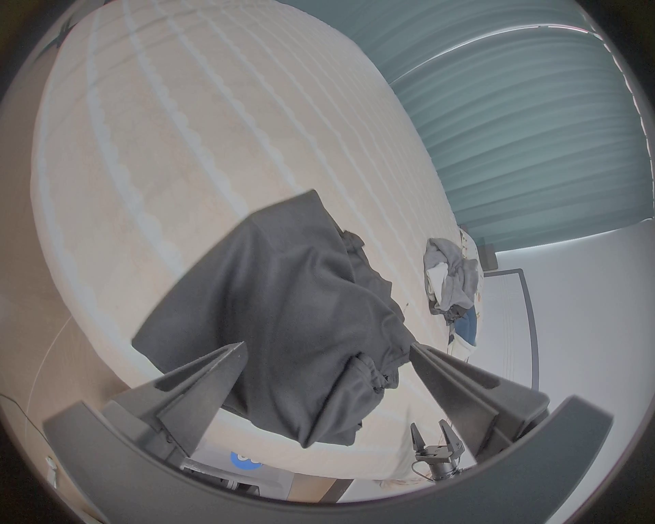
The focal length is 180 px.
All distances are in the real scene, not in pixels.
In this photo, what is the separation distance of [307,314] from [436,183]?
1045 millimetres

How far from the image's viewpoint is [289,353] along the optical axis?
0.490 feet

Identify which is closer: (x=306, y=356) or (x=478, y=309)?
(x=306, y=356)

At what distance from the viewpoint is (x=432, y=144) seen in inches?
43.17

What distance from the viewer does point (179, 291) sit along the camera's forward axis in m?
0.11

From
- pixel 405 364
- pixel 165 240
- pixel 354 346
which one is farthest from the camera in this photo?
pixel 405 364

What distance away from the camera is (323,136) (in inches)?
9.94

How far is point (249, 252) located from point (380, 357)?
0.23 metres

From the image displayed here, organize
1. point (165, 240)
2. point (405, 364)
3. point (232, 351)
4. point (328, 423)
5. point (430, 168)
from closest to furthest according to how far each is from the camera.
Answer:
point (232, 351) → point (165, 240) → point (328, 423) → point (405, 364) → point (430, 168)

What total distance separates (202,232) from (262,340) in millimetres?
103

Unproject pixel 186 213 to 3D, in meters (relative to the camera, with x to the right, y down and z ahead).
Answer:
(-0.117, -0.041, 0.123)

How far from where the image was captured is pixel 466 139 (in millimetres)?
921

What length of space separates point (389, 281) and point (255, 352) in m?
0.23

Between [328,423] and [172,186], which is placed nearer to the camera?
[172,186]

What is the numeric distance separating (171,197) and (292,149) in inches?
6.23

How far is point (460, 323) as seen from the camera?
548mm

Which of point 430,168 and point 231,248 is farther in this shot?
point 430,168

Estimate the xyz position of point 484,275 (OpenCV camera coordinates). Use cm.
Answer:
(130.8, 10.8, 115.1)

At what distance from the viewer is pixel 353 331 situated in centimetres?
19.7

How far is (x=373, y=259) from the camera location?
11.27 inches

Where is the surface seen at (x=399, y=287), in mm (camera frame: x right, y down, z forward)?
(146, 49, 336)

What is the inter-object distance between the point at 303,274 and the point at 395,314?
190mm

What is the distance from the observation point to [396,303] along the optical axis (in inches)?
11.40
